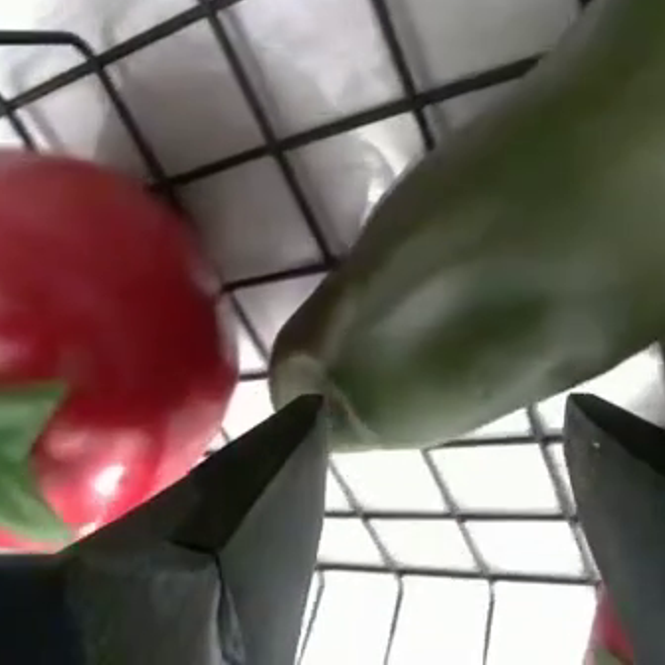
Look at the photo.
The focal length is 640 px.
- displacement to the long green pepper, fingertip origin, gripper axes
No need to be exact.
- Approximately 24 millimetres right, 44 millimetres up and 8 millimetres back.
